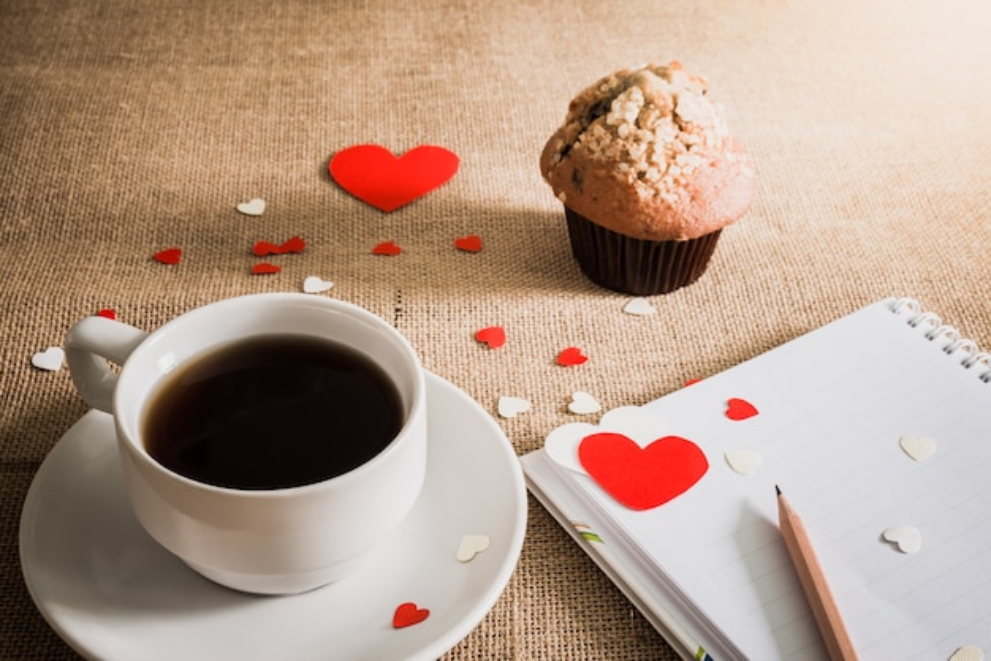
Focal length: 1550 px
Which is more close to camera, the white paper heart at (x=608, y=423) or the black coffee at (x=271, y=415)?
black coffee
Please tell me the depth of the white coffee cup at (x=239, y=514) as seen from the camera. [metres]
0.386
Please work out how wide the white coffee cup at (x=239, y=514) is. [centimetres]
7.9
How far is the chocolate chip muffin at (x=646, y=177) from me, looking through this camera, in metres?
0.527
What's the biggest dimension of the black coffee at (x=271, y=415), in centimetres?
6.9
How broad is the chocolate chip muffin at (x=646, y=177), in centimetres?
7.2
